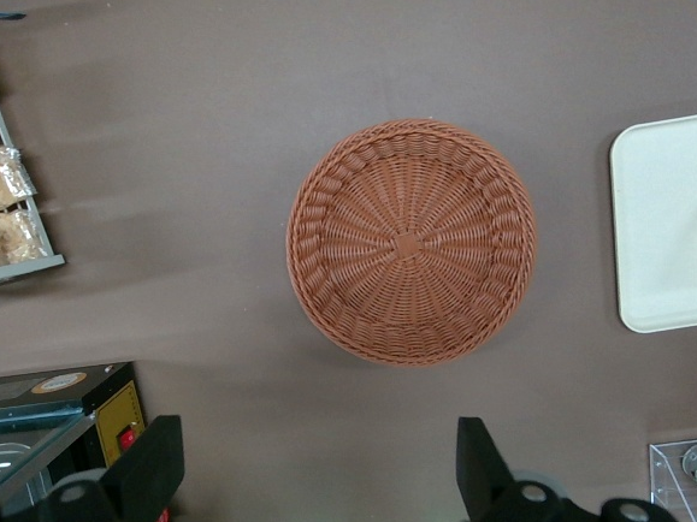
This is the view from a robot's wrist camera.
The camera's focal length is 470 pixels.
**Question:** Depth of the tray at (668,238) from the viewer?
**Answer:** The depth is 22.9in.

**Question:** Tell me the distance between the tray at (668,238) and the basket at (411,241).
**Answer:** That's roughly 12.9in.

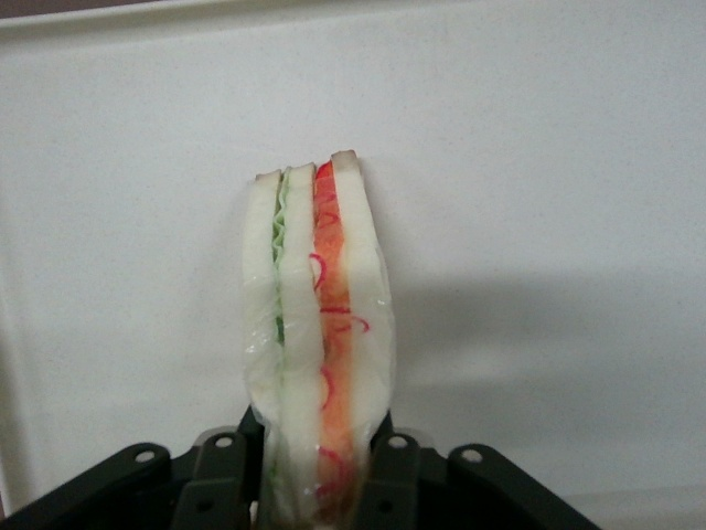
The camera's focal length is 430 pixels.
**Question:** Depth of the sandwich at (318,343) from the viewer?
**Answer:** The depth is 4.9in.

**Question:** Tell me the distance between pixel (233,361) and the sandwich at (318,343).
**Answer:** That's roughly 3.9in.

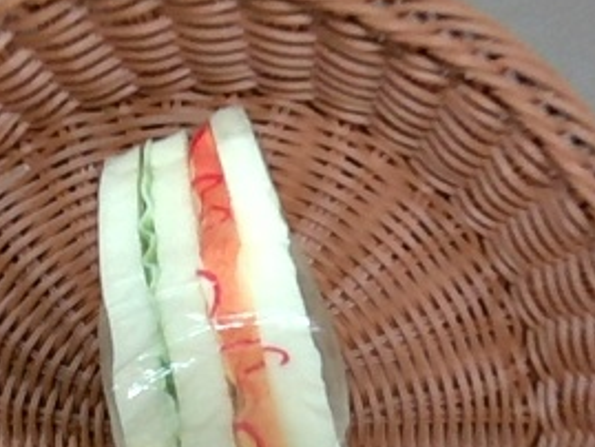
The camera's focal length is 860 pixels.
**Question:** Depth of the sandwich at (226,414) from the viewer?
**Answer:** The depth is 7.2in.

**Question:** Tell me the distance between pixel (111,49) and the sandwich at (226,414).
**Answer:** That's roughly 4.9in.

